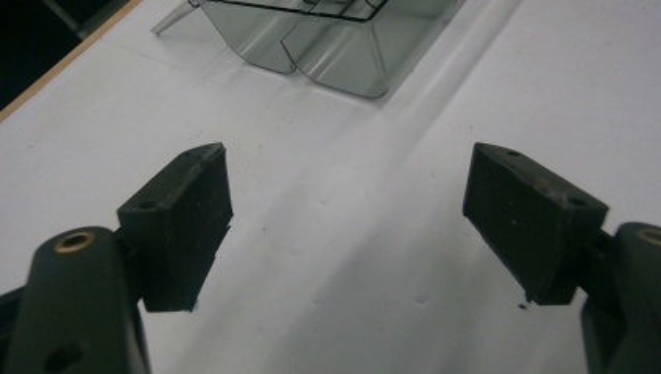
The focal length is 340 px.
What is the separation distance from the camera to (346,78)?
161 millimetres

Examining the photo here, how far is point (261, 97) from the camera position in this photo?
0.195 meters

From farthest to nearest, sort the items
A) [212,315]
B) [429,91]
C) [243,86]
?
[243,86]
[429,91]
[212,315]

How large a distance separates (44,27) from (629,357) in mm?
1731

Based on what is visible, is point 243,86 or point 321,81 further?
point 243,86

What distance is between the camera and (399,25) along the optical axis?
140mm

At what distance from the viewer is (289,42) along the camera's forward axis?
0.167 meters

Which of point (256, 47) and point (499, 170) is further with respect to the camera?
point (256, 47)

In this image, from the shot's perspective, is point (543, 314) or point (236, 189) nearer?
point (543, 314)

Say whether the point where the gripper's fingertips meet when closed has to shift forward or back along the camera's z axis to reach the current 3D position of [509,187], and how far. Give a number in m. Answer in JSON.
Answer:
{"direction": "back", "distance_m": 0.024}

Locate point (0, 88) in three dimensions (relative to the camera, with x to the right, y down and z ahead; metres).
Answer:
(-1.223, -0.370, 1.248)

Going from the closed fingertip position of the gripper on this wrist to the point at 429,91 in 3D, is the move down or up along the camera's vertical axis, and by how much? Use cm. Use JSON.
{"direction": "up", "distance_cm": 4.0}

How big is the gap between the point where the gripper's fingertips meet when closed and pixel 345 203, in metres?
0.033

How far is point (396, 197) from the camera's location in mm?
133

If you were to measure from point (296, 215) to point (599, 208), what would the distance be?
103 mm

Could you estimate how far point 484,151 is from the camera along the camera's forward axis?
93 mm

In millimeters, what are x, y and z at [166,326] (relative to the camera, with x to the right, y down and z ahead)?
(-67, 56, 137)

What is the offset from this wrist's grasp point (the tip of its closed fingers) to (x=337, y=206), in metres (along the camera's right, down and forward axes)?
(-0.002, 0.012, 0.032)

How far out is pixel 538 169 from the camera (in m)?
0.082

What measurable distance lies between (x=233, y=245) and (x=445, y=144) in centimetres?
9.9

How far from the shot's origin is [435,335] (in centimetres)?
10.4

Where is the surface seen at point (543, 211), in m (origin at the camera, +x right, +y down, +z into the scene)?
(0.046, 0.005, 0.073)

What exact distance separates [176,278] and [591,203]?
89 mm

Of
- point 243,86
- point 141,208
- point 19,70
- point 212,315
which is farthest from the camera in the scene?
point 19,70

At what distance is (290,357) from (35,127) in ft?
0.986

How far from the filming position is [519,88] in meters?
0.139

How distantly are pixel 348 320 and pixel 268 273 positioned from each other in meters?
0.038
